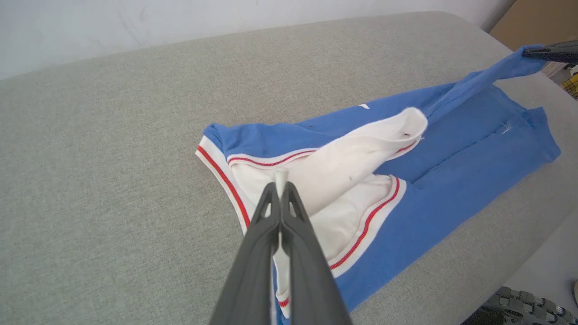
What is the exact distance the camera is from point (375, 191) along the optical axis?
218 mm

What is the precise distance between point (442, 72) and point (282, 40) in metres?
0.28

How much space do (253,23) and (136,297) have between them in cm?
55.8

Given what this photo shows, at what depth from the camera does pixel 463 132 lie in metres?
0.30

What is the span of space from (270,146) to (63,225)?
197mm

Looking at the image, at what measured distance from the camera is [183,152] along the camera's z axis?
228mm

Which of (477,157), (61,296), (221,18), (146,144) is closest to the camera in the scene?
(61,296)

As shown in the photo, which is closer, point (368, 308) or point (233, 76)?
point (368, 308)

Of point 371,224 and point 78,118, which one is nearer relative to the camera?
point 371,224

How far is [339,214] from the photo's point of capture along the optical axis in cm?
20.6

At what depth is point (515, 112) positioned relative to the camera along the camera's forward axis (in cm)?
33.0

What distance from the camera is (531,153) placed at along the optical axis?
0.30m

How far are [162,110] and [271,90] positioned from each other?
0.437 ft

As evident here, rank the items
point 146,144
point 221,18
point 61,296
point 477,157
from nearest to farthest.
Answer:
1. point 61,296
2. point 146,144
3. point 477,157
4. point 221,18

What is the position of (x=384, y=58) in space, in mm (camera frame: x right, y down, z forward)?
(160, -192, 365)

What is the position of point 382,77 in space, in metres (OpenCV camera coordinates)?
(0.142, -0.144, 0.332)

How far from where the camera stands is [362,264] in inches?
7.65

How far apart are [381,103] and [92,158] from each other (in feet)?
1.11

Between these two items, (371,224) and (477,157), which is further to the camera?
(477,157)

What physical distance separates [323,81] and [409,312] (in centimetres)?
28.7

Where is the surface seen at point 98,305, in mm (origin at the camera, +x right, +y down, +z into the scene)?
(-146, 102, 161)

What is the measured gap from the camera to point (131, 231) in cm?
18.7

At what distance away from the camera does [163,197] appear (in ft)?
0.67
